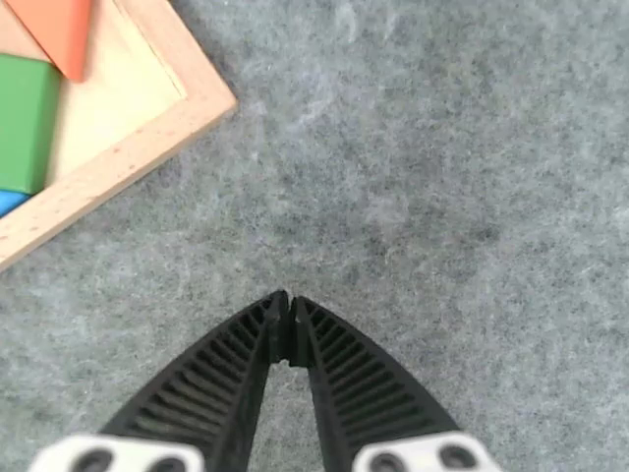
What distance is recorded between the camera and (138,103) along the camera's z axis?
0.138 m

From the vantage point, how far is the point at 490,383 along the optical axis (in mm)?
156

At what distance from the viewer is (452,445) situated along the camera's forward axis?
3.00 inches

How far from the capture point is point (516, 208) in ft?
0.509

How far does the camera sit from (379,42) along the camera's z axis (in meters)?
0.147

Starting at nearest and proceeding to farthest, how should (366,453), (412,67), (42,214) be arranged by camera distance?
(366,453) < (42,214) < (412,67)

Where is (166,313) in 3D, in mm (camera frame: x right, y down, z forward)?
(-45, 26, 141)

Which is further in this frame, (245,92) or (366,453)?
(245,92)

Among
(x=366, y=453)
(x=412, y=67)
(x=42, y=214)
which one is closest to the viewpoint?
(x=366, y=453)

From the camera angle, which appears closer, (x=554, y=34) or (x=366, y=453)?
(x=366, y=453)

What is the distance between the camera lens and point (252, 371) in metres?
0.101

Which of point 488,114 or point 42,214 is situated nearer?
point 42,214

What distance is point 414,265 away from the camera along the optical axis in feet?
0.495

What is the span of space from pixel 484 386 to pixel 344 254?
0.222 feet

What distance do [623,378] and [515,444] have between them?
47mm

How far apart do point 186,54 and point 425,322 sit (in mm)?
114

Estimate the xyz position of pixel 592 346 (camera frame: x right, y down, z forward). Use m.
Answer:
(0.101, 0.041, 0.160)

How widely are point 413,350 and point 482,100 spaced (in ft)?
0.289

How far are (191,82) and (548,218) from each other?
12.8cm

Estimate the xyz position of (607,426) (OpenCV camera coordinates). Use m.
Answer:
(0.108, 0.071, 0.161)

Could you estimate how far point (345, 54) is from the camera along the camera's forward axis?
0.146m

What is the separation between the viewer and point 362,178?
14.8 cm

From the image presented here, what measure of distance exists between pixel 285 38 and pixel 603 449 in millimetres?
183
